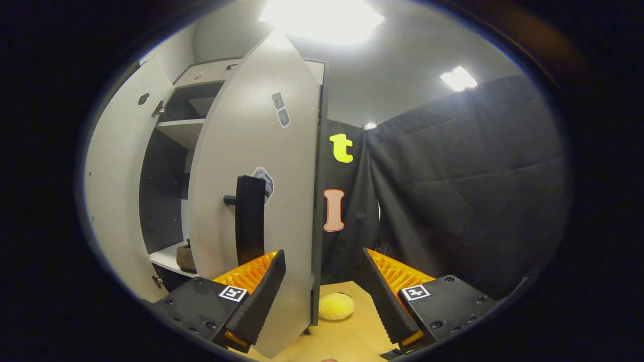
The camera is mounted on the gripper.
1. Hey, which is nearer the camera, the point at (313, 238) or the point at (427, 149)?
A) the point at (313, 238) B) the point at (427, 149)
A)
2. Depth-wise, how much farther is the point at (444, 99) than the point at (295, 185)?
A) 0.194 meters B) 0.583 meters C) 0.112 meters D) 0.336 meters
D)
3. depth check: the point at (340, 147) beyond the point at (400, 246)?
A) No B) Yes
B)
